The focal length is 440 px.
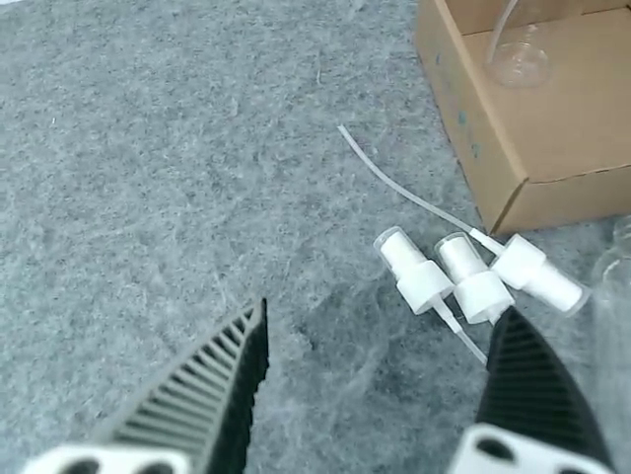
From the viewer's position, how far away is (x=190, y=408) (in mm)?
86

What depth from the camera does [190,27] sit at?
0.924 ft

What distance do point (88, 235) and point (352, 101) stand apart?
0.16m

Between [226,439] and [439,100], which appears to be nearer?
[226,439]

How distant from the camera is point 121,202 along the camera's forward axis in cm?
24.1

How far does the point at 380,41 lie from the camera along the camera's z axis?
10.40 inches

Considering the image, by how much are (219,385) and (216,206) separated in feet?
0.49

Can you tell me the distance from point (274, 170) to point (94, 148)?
10.9 cm

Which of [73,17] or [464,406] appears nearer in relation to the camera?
[464,406]

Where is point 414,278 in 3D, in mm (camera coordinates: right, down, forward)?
(42, 16, 188)

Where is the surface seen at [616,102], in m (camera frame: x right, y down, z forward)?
(0.157, -0.073, 0.233)

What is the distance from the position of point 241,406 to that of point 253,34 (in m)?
0.24

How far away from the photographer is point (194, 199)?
235mm

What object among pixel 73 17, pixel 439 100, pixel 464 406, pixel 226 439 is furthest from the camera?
pixel 73 17

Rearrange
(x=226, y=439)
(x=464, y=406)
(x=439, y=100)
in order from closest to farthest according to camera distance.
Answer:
(x=226, y=439) < (x=464, y=406) < (x=439, y=100)

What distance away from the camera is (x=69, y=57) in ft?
0.93

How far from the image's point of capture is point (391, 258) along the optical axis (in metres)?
0.20

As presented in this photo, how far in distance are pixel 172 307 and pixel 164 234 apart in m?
0.04

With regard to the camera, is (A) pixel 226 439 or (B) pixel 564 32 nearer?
(A) pixel 226 439

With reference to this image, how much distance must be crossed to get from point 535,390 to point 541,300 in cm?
11.4

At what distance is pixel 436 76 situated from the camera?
0.753ft

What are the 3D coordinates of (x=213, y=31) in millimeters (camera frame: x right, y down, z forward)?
(-64, -131, 278)

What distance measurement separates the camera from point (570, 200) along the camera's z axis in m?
0.19
